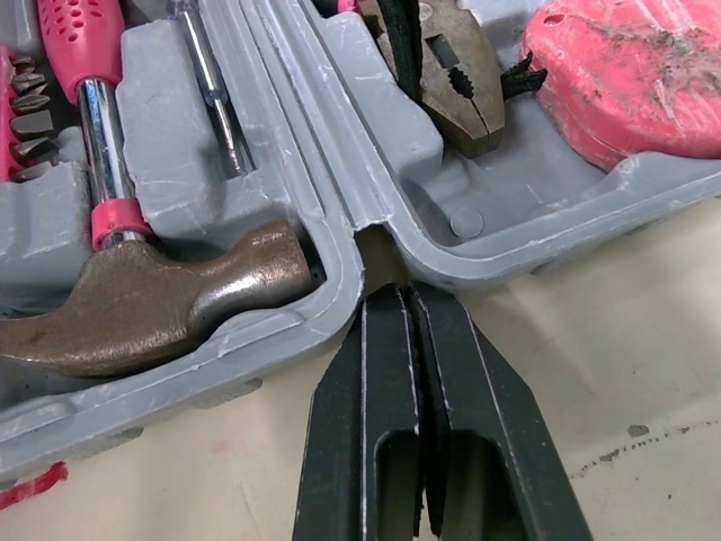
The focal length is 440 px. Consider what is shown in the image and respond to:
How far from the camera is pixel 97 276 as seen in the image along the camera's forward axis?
0.09m

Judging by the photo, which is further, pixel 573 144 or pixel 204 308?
pixel 573 144

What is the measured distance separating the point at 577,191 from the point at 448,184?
0.095 feet

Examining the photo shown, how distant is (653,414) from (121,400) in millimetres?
104

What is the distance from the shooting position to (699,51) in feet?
0.30

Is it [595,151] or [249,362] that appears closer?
[249,362]

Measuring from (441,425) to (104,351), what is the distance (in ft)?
0.20

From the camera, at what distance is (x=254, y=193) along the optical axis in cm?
9.5

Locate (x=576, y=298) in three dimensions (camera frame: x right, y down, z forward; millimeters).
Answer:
(49, 7, 101)

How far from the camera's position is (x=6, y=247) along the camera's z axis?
0.09 m

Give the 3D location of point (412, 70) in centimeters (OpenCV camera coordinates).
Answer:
(1.2, -4.6, 10.1)

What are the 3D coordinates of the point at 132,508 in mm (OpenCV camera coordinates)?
(-51, 53, 96)

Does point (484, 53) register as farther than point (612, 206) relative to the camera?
Yes

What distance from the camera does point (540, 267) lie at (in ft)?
0.30

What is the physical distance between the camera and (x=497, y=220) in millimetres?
99

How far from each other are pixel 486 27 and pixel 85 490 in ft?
0.48

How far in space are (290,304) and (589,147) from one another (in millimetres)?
76

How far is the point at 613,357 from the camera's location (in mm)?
96

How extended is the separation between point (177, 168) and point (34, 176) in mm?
36

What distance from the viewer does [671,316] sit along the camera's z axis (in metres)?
0.10

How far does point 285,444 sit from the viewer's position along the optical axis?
0.10 m
